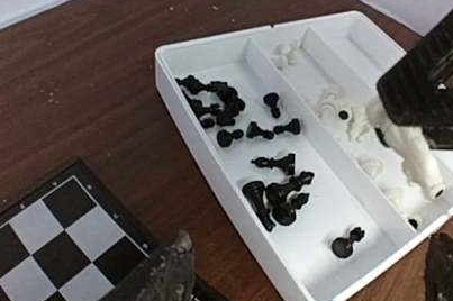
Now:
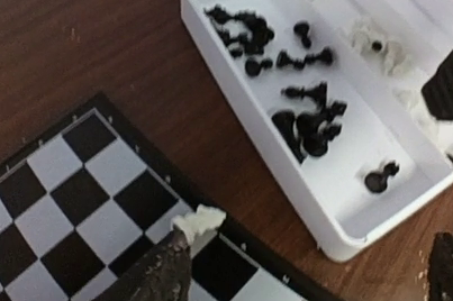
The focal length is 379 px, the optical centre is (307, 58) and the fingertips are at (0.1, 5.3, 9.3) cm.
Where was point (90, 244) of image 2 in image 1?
out of view
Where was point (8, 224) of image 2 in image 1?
out of view
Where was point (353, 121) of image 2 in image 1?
[320, 190]
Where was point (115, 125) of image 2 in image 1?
[93, 192]
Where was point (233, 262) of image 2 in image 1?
out of view
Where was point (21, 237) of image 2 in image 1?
[6, 297]
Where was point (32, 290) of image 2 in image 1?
out of view
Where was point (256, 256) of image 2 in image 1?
out of view
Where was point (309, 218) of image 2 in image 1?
[279, 282]
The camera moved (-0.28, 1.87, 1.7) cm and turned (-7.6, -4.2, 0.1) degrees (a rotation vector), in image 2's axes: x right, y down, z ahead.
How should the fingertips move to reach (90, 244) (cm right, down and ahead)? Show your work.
Same point in image 1: out of view, so can't triangulate
Estimated depth: about 18.1 cm
Right of the camera: about -12.8 cm
Down from the camera: about 11.0 cm
Offset = (right, down, depth) - fingertips = (-12.8, 11.0, 18.1) - (0.1, 5.3, 9.3) = (-12.9, 5.7, 8.8) cm
Between the fingers? no
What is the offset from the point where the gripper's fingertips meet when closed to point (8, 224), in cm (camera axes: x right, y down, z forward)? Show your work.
Same point in image 1: out of view, so can't triangulate
Estimated depth: about 17.1 cm
Right of the camera: about -18.8 cm
Down from the camera: about 10.4 cm
Offset = (right, down, depth) - fingertips = (-18.8, 10.4, 17.1) - (0.1, 5.3, 9.3) = (-18.9, 5.1, 7.8) cm
Between the fingers? no
